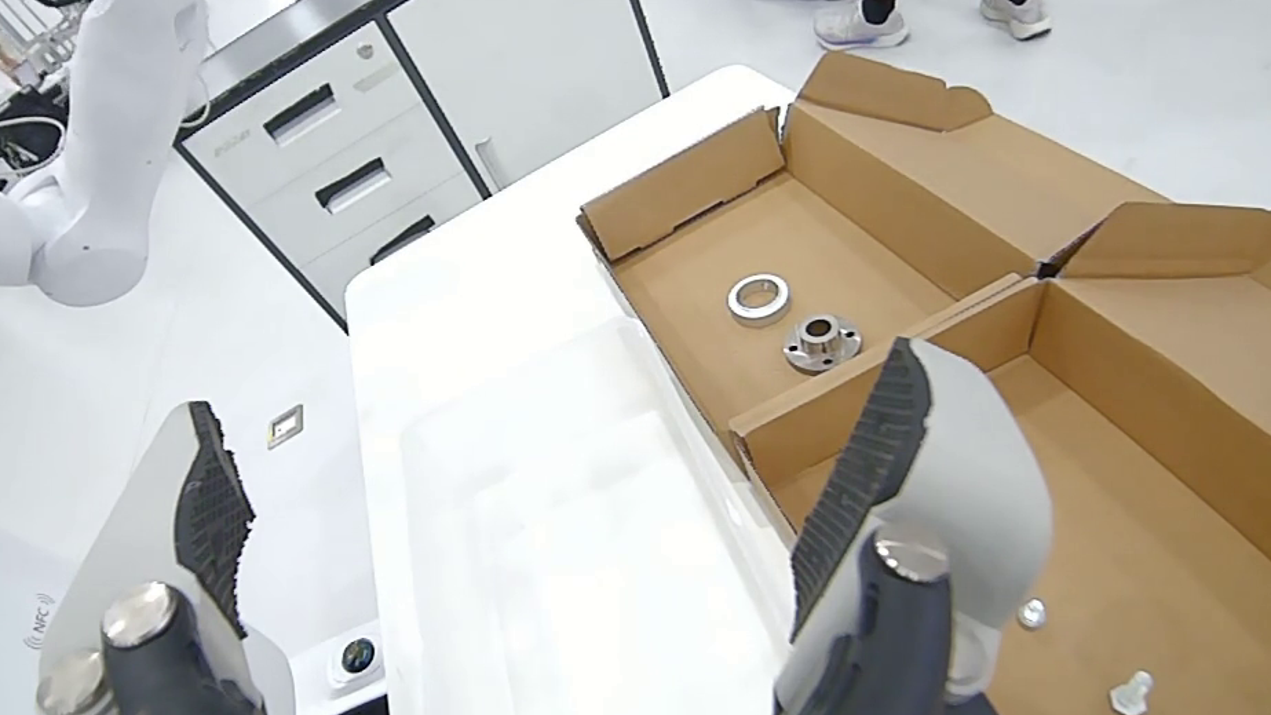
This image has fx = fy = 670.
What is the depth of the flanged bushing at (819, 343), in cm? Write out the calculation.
Actual size: about 5.7 cm
Edge pixels: (787, 361), (852, 325)
Size in the image = sqrt((852 - 787)^2 + (361 - 325)^2) = 74 px
Distance from the camera = focal length * actual size / size in the image = 670 * 5.7 / 74 = 51.6 cm
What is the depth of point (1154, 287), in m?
0.402
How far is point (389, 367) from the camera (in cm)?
73.2
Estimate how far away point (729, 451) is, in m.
0.442
